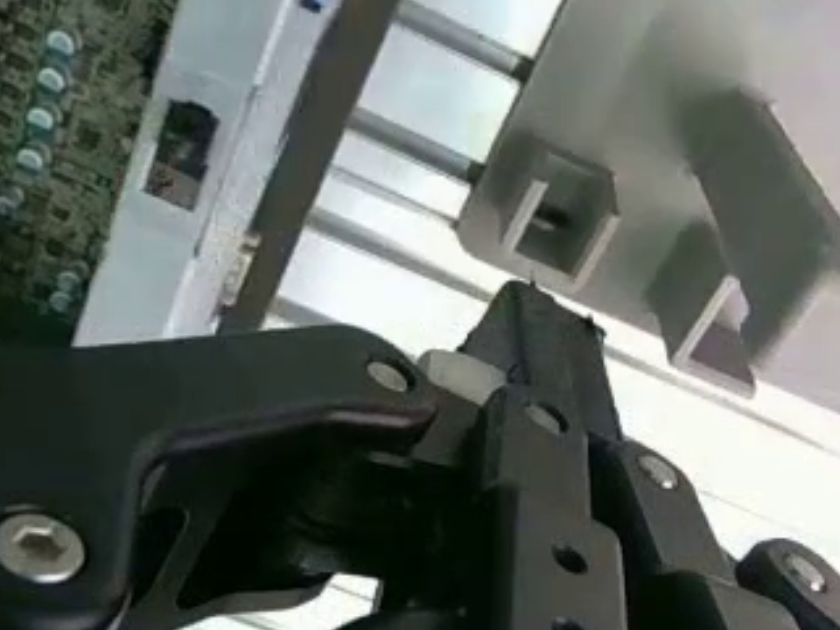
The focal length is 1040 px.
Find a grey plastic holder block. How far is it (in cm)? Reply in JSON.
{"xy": [696, 303], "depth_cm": 34.4}
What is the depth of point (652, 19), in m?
0.326
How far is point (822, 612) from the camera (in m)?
0.111
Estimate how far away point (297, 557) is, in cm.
10.8
